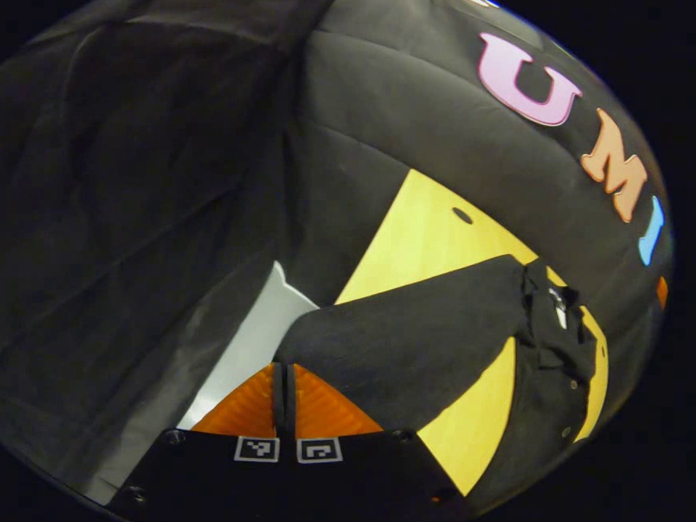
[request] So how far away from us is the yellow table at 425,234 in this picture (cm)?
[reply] about 32.8 centimetres
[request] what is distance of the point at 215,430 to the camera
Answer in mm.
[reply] about 64 millimetres
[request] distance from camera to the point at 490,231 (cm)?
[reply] about 50.3 centimetres
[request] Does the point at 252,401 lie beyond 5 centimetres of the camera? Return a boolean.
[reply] true
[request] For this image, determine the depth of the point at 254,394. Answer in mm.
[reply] about 95 millimetres
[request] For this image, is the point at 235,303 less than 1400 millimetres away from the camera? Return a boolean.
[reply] true
